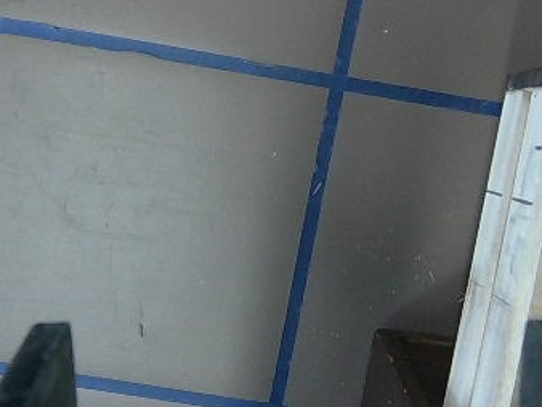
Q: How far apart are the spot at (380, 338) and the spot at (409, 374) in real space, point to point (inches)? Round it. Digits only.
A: 2
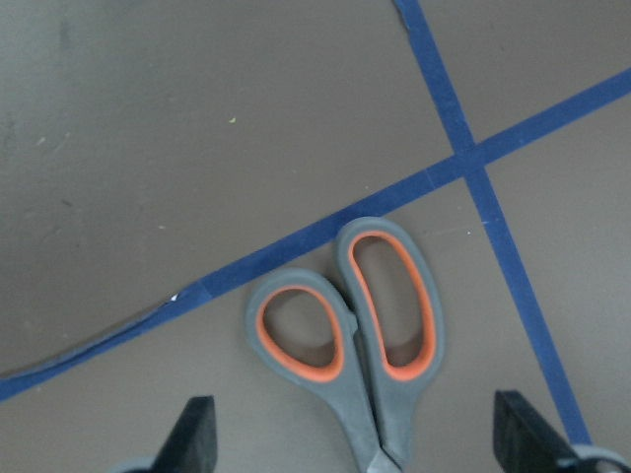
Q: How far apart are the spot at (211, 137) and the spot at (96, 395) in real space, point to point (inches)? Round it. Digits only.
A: 4
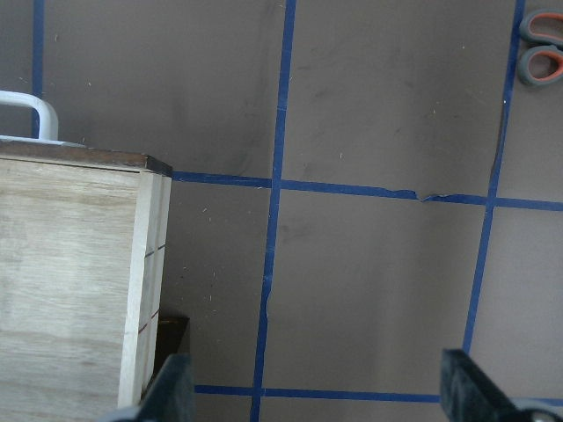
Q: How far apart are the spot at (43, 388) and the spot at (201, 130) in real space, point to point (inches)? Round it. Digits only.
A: 10
